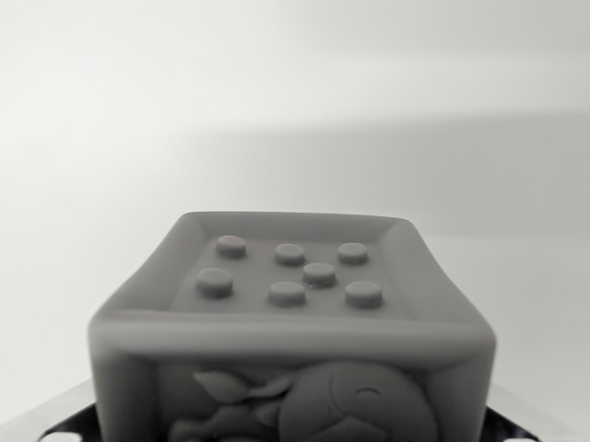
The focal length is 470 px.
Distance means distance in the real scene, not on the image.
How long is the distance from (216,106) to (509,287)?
0.579 feet

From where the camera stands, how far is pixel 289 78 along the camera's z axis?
0.216 metres

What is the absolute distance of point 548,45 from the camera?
8.29 inches

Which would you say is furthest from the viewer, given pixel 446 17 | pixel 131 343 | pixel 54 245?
pixel 54 245

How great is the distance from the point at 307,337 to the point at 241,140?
0.170 meters

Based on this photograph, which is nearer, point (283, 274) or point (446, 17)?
point (283, 274)

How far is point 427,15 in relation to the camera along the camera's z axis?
0.680 ft

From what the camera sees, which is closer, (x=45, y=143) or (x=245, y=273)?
(x=245, y=273)

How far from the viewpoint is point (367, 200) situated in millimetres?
233

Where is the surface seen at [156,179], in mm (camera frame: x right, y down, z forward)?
(-72, -21, 231)

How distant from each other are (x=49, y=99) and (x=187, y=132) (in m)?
0.065

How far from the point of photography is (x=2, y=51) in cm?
21.3

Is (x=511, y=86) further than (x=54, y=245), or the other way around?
(x=54, y=245)

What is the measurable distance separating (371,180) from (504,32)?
8.7 centimetres

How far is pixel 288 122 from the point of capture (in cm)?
22.2

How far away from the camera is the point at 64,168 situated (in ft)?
0.752

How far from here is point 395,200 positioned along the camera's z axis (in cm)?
23.3

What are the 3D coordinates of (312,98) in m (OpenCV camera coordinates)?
(0.005, -0.058, 0.219)

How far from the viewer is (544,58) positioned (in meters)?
0.212

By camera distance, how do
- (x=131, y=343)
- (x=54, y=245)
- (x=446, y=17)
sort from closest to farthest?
1. (x=131, y=343)
2. (x=446, y=17)
3. (x=54, y=245)

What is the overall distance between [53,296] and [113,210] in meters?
0.060

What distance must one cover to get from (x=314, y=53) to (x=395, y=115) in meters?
0.047

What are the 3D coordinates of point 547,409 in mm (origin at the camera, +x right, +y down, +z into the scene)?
(141, 108, 271)
